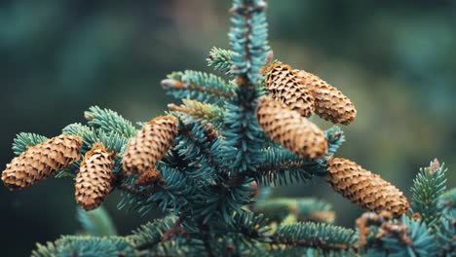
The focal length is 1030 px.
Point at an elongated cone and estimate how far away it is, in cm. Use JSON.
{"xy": [364, 188], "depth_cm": 86.5}
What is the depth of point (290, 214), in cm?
113.8
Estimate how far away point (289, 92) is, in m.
0.86
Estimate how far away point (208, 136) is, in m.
0.88
